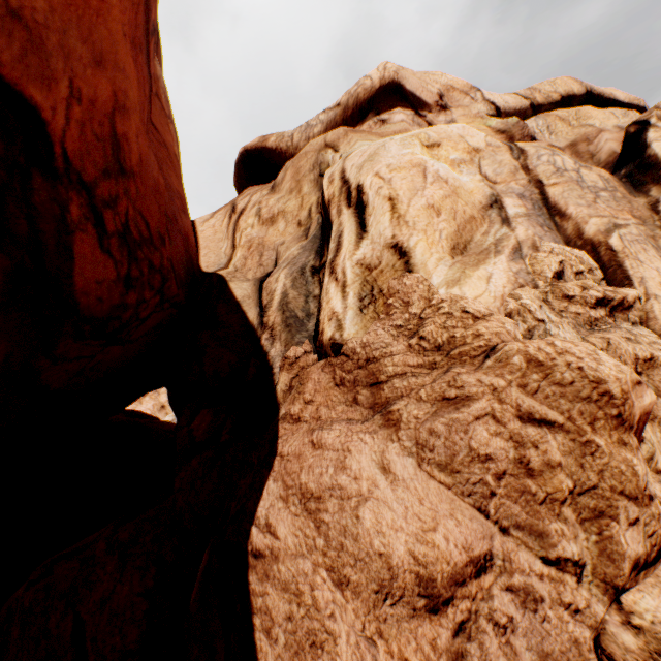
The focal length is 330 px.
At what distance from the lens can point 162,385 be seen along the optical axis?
8.30 metres

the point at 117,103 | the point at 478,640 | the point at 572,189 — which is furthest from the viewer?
the point at 572,189

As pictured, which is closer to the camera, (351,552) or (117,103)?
(351,552)

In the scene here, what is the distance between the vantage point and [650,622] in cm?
241

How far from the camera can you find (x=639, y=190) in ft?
20.6

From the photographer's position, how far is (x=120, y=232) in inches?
179

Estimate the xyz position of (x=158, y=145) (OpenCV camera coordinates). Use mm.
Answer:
(-3079, -3320, 5918)

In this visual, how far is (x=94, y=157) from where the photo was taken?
3.90 meters

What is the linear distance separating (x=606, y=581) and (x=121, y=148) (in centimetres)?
665

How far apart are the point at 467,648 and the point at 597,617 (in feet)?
3.39

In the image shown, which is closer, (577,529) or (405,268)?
(577,529)

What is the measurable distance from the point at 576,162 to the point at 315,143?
623 centimetres

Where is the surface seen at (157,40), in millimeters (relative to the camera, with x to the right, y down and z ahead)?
(-5226, -8752, 9984)

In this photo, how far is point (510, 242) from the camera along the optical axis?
5.09m

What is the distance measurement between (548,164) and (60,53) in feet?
24.4

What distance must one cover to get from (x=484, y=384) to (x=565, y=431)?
0.71 m

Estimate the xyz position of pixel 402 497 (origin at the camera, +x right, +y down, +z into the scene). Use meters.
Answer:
(0.65, 1.50, 2.97)

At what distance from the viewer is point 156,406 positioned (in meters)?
26.6

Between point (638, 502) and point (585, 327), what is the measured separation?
2.21m

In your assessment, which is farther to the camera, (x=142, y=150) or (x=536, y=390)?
(x=142, y=150)

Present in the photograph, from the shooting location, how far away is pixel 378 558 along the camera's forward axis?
9.00 ft

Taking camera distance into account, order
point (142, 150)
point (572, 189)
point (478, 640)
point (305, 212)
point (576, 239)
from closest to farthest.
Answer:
point (478, 640), point (142, 150), point (576, 239), point (572, 189), point (305, 212)

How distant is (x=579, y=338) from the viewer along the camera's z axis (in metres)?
3.95
